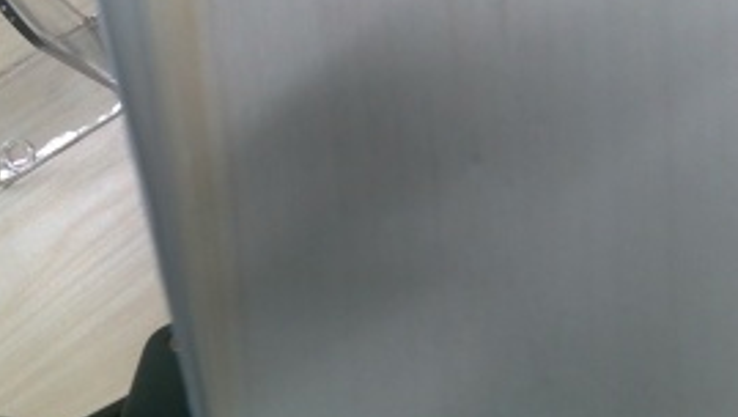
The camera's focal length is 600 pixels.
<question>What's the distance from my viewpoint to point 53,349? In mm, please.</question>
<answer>278 millimeters or so.</answer>
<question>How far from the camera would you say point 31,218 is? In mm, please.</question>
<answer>275 millimeters.</answer>
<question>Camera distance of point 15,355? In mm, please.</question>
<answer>That's 275 millimeters.</answer>
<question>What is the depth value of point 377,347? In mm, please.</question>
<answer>I'd estimate 58 millimeters.</answer>
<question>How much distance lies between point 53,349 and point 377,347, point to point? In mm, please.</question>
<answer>273 millimeters or so.</answer>
